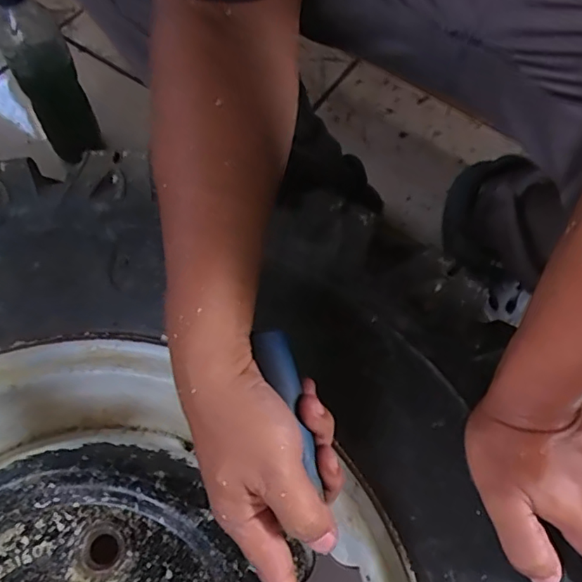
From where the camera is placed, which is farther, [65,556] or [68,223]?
[68,223]

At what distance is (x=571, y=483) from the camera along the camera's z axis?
29.7 cm

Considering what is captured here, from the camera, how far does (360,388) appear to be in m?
0.353

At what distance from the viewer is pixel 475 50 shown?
37.6cm

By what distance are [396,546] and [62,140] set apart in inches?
23.91

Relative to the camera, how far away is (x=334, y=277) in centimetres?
38.6

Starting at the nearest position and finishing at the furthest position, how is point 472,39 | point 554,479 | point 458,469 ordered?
point 554,479
point 458,469
point 472,39

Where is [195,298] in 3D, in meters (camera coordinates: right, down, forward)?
(-0.052, 0.004, 0.286)

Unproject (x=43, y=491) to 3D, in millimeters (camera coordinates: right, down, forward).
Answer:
(-169, 137, 354)

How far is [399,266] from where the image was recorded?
409 mm

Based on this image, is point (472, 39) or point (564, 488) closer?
point (564, 488)

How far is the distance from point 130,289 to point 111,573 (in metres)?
0.194

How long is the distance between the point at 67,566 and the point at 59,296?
18.5 centimetres

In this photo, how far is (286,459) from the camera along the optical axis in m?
0.277

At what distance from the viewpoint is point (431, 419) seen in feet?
1.141

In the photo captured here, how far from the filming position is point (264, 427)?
28.0 centimetres

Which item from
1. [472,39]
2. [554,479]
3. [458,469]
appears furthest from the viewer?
[472,39]

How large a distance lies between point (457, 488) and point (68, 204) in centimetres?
34.6

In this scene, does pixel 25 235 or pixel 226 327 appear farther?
pixel 25 235

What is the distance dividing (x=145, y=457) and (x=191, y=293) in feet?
0.512

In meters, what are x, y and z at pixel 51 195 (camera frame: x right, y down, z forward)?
(-0.193, -0.077, 0.422)

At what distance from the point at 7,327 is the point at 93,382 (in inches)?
2.88

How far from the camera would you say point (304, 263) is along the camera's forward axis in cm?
38.6
